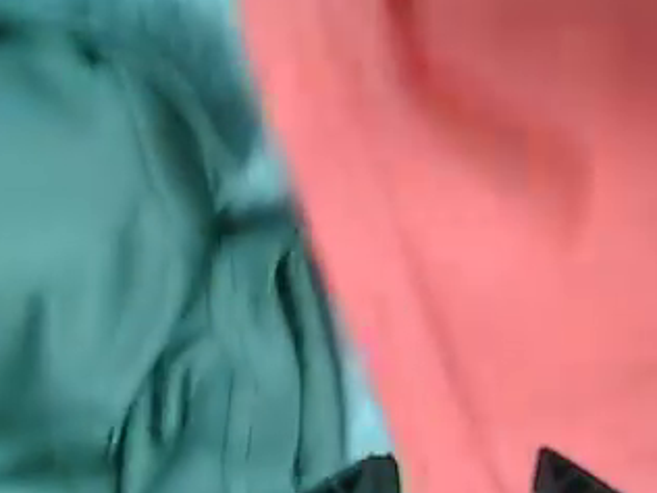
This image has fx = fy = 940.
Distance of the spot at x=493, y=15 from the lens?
The depth of the spot at x=493, y=15 is 0.193m.
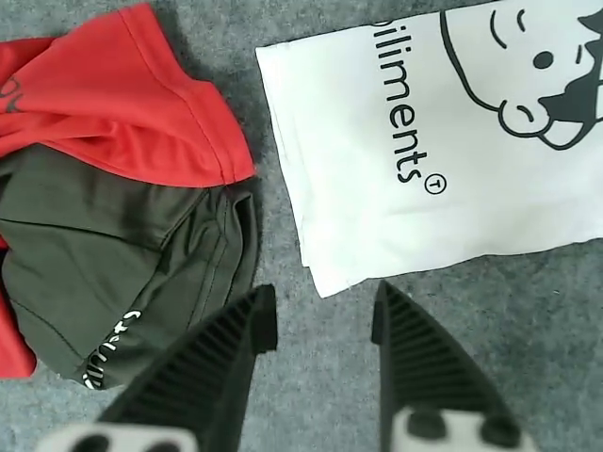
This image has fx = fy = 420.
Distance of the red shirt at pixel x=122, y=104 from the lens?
The depth of the red shirt at pixel x=122, y=104 is 0.207m.
